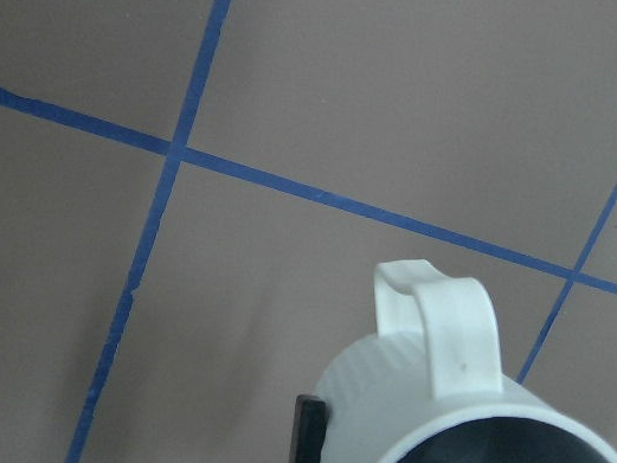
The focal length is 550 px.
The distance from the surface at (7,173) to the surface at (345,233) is 23 cm.
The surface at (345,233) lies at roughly 42 cm from the camera.
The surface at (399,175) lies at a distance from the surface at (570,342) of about 28 cm.
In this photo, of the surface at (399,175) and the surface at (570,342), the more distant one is the surface at (570,342).
